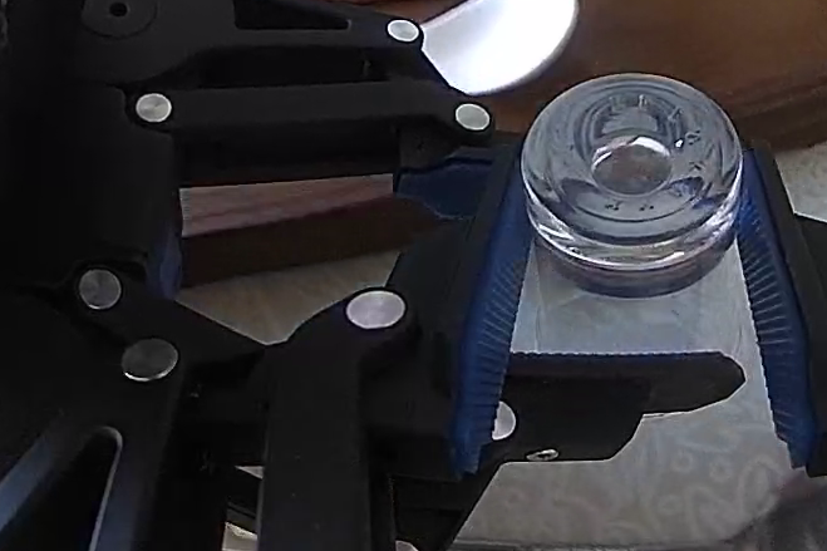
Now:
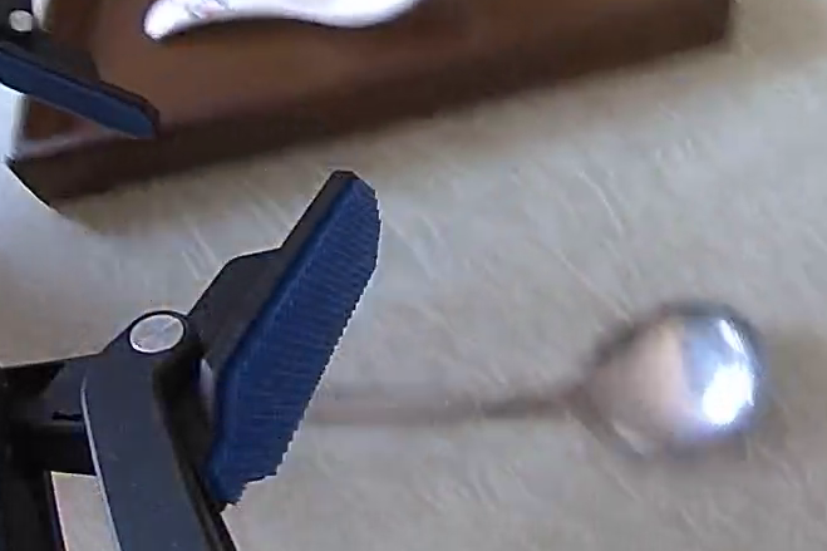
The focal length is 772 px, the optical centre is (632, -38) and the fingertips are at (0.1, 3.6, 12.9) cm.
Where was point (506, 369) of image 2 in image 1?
[662, 518]
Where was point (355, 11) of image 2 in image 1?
[474, 73]
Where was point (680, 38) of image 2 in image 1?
out of view
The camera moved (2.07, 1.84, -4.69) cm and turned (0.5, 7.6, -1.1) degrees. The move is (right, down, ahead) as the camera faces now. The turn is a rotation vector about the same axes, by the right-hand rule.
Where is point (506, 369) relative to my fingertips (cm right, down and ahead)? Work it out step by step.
Match in image 1: (662, 518)
Lens distortion: too large to triangulate
Depth ≈ 19.7 cm
Right of the camera ≈ -3.6 cm
Down from the camera ≈ 11.6 cm
Offset = (right, down, depth) − fingertips = (-3.6, 11.6, 19.7) − (0.1, 3.6, 12.9) = (-3.7, 8.0, 6.8) cm
Is that point where the fingertips would close? no
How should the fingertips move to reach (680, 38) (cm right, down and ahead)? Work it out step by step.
Match in image 1: out of view, so can't triangulate
Depth ≈ 26.9 cm
Right of the camera = (x − centre x) × depth ÷ focal length = (680 − 632) × 26.9 ÷ 772 = 1.7 cm
Down from the camera = (y − centre y) × depth ÷ focal length = (38 − (-38)) × 26.9 ÷ 772 = 2.6 cm
Offset = (right, down, depth) − fingertips = (1.7, 2.6, 26.9) − (0.1, 3.6, 12.9) = (1.6, -1.0, 14.0) cm
Is that point where the fingertips would close? no
